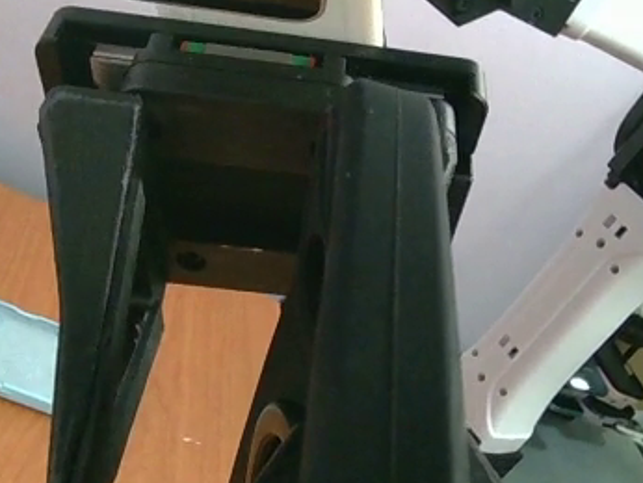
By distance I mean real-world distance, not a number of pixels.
The spot at 617,303 and the spot at 636,26 sit about 8.2 inches from each other.
The spot at 119,142 is at a depth of 5.6 inches.
The spot at 62,326 lies at roughly 5.1 inches from the camera.
In this image, the depth of the spot at 422,370 is roughly 2.5 inches.
From the viewpoint of this photo, the spot at 617,303 is 17.4 inches away.
From where the picture was taken, the spot at 636,26 is about 11.2 inches away.
The spot at 422,106 lies at roughly 3.5 inches from the camera.
The range from the camera to the spot at 25,394 is 19.7 inches.
